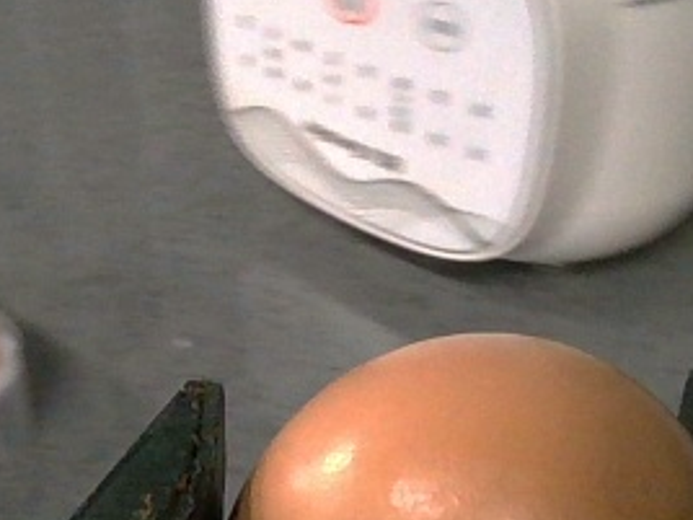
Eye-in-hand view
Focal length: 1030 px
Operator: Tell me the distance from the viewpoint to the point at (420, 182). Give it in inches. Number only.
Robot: 14.8
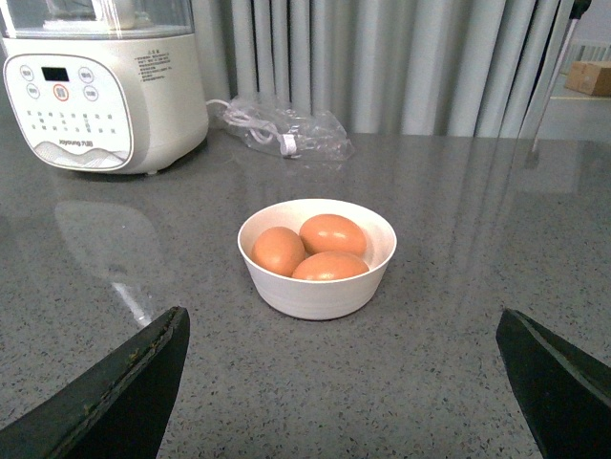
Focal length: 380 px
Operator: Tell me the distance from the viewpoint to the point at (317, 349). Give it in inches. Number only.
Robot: 9.8
